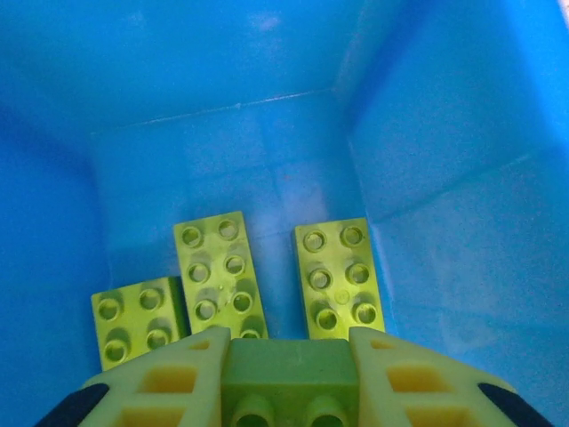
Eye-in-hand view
How far is the fingertip position from the held green brick at <284, 362>? -> about 0.021 meters
